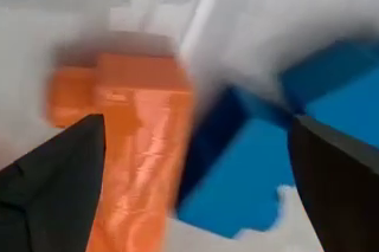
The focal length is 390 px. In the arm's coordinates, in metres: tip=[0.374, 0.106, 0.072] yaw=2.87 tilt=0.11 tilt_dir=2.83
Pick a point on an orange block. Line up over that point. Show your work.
Orange block: pixel (135, 144)
Going straight down, the gripper lands at: (171, 69)
Offset right in the picture ≈ -0.017 m
Offset up in the picture ≈ -0.030 m
Picture right, in the arm's axes = (cos(yaw), sin(yaw)) = (cos(2.87), sin(2.87)) = (-0.963, 0.268)
Picture up, in the arm's axes = (-sin(yaw), cos(yaw)) = (-0.268, -0.963)
Move = offset right × picture right + offset up × picture up = -0.017 × (-0.963, 0.268) + (-0.030) × (-0.268, -0.963) = (0.024, 0.024) m
New position = tip + move = (0.374, 0.106) + (0.024, 0.024) = (0.398, 0.130) m
Distance to move = √(0.024² + 0.024²) = 0.034 m
Lined up before moving (within 0.02 m)? 0.034 ≥ 0.02, so no
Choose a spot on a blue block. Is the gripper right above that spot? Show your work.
Blue block: pixel (247, 170)
Going straight down, the gripper lands at: (171, 69)
Offset right in the picture ≈ 0.034 m
Offset up in the picture ≈ -0.049 m
Picture right, in the arm's axes = (cos(yaw), sin(yaw)) = (cos(2.87), sin(2.87)) = (-0.963, 0.268)
Picture up, in the arm's axes = (-sin(yaw), cos(yaw)) = (-0.268, -0.963)
Move = offset right × picture right + offset up × picture up = 0.034 × (-0.963, 0.268) + (-0.049) × (-0.268, -0.963) = (-0.020, 0.056) m
New position = tip + move = (0.374, 0.106) + (-0.020, 0.056) = (0.354, 0.162) m
Distance to move = √((-0.020)² + 0.056²) = 0.059 m
Lined up (within 0.02 m)? 0.059 ≥ 0.02, so no
